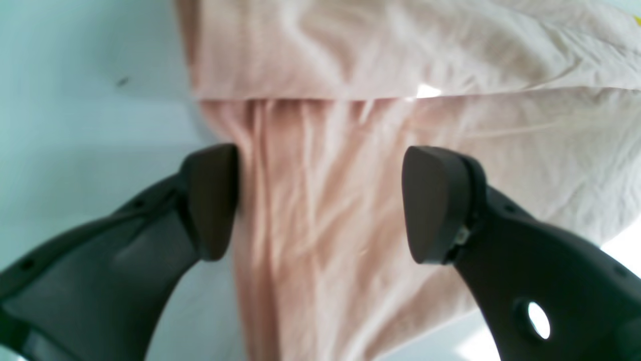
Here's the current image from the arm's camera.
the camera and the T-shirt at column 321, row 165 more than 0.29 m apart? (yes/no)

No.

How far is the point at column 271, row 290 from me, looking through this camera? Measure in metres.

0.120 m.

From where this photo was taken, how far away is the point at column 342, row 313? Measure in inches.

5.1 in.

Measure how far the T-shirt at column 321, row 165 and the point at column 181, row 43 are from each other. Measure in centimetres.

8.0 cm.

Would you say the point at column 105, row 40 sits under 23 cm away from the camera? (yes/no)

Yes.

